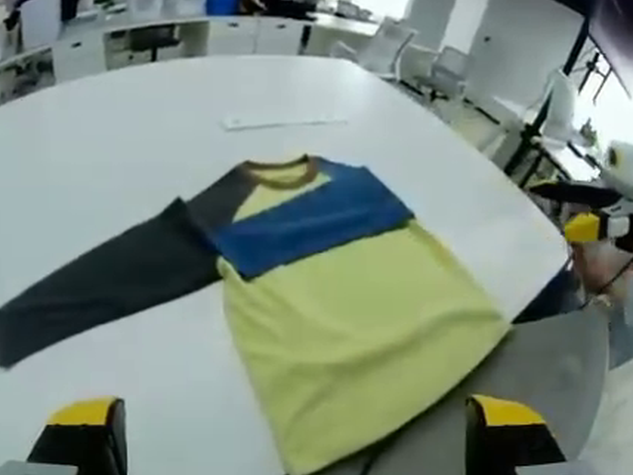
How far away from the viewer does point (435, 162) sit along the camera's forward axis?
28.04 inches

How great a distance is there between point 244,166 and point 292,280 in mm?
230

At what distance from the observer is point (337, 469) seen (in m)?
0.237

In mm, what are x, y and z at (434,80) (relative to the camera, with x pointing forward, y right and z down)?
(3211, 1407, -1879)

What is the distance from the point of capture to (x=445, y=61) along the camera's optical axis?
3.201 metres

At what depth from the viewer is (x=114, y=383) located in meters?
0.237

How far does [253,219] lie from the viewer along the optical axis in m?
0.428

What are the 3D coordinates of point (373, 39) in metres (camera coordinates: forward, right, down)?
(2.154, 0.484, -1.617)

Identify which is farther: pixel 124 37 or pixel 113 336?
pixel 124 37

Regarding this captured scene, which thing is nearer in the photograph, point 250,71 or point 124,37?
point 250,71

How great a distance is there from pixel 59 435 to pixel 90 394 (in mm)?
238

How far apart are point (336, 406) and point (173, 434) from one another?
0.162 meters

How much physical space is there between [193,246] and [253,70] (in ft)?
2.562

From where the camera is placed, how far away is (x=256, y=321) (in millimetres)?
322

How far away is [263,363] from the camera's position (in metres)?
0.292

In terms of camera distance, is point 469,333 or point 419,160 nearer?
point 469,333

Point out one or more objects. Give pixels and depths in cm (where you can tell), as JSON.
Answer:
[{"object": "long-sleeved shirt", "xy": [349, 314], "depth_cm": 35.9}, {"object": "blue chest band", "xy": [309, 219]}, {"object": "round white table", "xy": [31, 203], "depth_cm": 35.7}, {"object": "thin pale strip", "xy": [286, 122], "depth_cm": 67.0}]

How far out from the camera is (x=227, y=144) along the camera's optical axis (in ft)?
1.834
